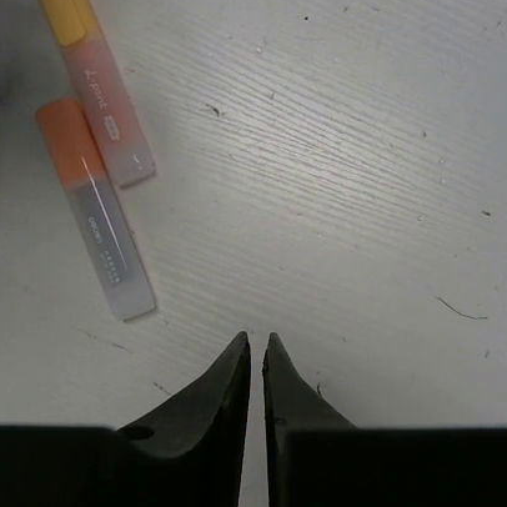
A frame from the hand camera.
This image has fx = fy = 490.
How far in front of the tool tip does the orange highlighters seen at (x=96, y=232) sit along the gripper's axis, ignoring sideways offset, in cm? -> 10.0cm in the pointing direction.
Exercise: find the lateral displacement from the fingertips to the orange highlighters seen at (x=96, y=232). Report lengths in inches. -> Close to 3.5in left.
